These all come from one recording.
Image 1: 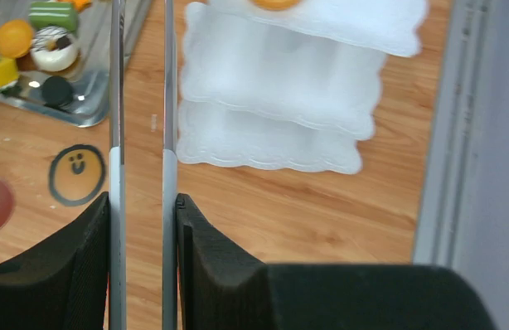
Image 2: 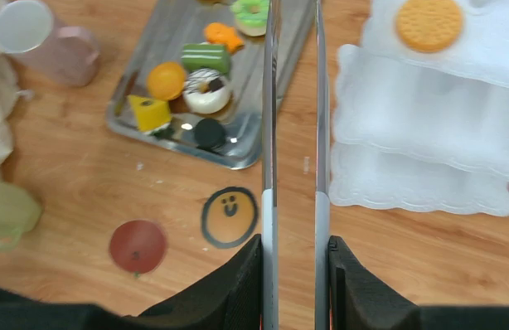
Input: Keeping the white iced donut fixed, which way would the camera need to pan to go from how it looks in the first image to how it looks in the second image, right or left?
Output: Left.
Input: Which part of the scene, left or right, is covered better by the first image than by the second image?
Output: Right.
